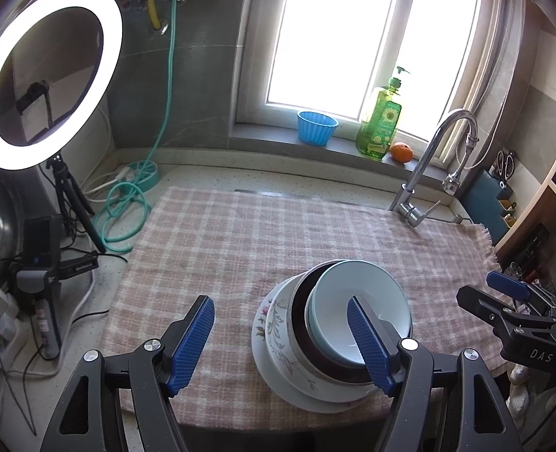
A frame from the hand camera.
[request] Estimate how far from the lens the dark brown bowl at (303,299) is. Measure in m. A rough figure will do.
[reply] 0.22 m
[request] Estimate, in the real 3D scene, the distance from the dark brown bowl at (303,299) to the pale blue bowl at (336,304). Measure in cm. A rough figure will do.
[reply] 3 cm
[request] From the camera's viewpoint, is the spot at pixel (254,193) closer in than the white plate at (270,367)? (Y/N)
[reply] N
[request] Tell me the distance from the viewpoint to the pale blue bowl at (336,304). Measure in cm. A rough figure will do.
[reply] 20 cm
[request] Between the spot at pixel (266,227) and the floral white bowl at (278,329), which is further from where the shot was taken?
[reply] the spot at pixel (266,227)
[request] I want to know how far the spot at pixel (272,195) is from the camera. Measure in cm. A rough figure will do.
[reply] 54 cm
